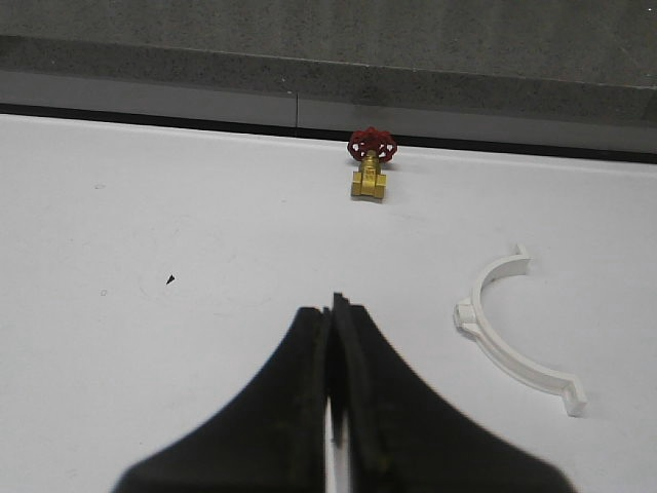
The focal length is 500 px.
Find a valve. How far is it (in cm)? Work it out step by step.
Location: (373, 146)
Edges: (359, 195), (376, 131)
Apparent size = sqrt((376 - 359)**2 + (195 - 131)**2) = 66 px
Actual size ~ 7.1 cm
Distance from the camera = focal length * actual size / apparent size = 500 * 7.1 / 66 = 53.8 cm
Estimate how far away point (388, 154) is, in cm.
53.8
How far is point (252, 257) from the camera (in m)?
0.446
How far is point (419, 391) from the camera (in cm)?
8.2
